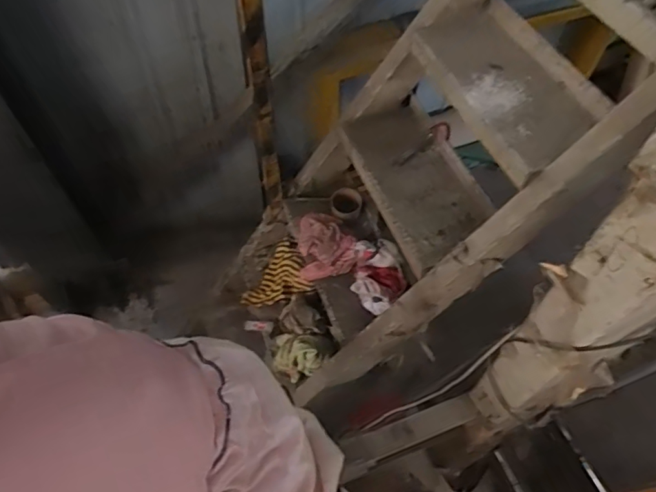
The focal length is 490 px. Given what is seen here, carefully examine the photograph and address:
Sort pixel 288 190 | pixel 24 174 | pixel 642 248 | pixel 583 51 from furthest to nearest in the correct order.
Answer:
pixel 583 51
pixel 24 174
pixel 288 190
pixel 642 248

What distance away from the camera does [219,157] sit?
2165 millimetres

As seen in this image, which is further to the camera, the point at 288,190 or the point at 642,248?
the point at 288,190

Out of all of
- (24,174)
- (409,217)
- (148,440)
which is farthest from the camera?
(24,174)

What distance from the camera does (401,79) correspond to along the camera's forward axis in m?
1.176

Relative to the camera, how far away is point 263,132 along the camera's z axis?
1.188m

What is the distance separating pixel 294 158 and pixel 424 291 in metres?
1.534

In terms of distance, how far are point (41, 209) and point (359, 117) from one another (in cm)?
119.5

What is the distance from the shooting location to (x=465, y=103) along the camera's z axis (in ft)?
3.189

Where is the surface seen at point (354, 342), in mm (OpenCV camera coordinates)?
(62, 224, 1139)

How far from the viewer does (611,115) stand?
0.787 m

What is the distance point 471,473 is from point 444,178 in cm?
108.6

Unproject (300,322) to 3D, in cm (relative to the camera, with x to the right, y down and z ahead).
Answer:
(-7.4, 20.6, 132.3)

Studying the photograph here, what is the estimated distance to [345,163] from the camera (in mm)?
1347

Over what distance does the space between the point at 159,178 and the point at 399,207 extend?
1.451 meters

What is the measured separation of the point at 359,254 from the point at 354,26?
1116 millimetres

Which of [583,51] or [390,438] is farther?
[583,51]

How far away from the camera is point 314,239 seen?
1.268m

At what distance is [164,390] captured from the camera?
234 millimetres

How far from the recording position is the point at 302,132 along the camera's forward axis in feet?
7.455

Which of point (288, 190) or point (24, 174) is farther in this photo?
point (24, 174)

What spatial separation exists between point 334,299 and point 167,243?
4.781 feet

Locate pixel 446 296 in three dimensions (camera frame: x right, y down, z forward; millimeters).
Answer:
(250, 107, 1040)
